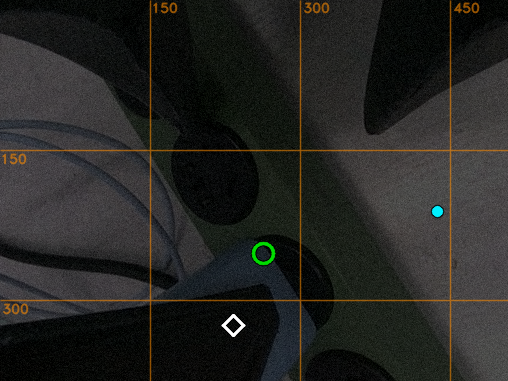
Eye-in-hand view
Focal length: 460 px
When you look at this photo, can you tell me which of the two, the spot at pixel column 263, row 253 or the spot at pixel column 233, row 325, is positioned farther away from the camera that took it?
spot at pixel column 263, row 253
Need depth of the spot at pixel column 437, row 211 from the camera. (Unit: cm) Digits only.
16.2
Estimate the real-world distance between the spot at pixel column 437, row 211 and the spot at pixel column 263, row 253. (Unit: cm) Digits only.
6.6
